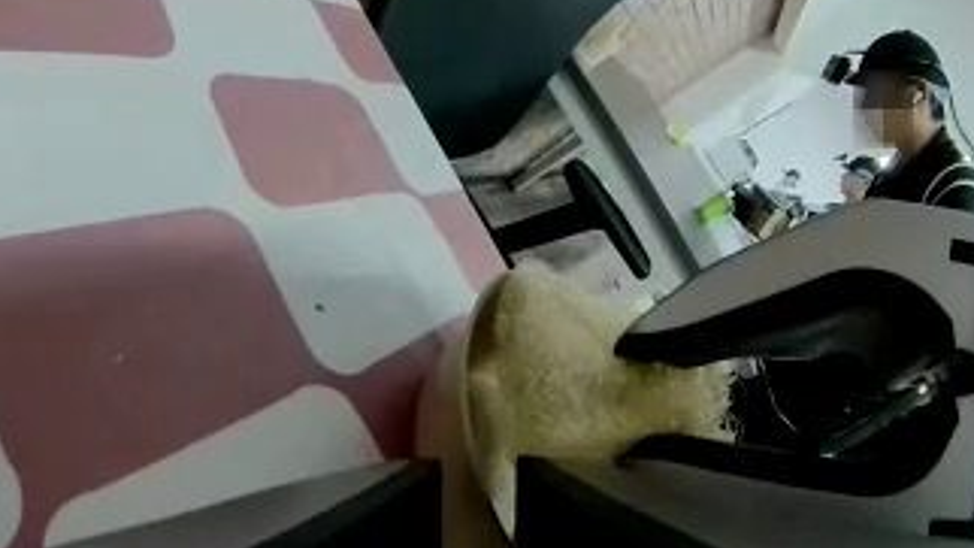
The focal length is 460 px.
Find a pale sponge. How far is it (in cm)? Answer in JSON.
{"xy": [552, 392], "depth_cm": 12.3}
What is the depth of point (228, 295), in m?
0.128
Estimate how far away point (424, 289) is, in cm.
19.5
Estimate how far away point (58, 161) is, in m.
0.103
